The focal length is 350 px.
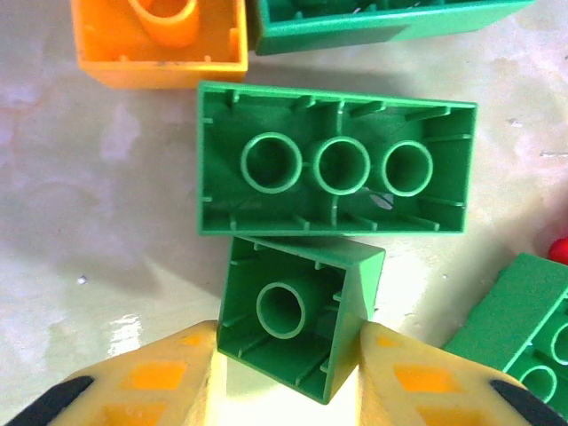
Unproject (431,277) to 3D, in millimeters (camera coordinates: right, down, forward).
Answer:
(47, 21, 112)

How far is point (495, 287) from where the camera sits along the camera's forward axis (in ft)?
0.36

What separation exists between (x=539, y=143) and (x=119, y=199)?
0.423 feet

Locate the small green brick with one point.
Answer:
(297, 316)

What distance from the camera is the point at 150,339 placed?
98mm

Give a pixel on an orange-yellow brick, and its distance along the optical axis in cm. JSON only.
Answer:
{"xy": [161, 40], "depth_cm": 7.8}

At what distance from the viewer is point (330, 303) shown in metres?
0.09

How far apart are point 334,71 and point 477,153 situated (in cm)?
5.3

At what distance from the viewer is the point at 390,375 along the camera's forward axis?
0.213 ft

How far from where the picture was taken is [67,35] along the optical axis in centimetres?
8.3

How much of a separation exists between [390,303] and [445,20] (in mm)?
80

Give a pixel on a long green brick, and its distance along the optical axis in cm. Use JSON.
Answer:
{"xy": [335, 168], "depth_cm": 9.1}

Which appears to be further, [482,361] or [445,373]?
[482,361]

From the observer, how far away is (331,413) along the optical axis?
0.11m

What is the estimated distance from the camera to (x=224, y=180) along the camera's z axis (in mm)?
87

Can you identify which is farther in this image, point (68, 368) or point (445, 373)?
point (68, 368)

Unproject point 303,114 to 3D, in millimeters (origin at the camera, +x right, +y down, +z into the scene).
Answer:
(5, -25, 89)

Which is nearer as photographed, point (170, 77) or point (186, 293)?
point (170, 77)

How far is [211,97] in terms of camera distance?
0.08 metres

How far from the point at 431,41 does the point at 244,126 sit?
0.202 feet
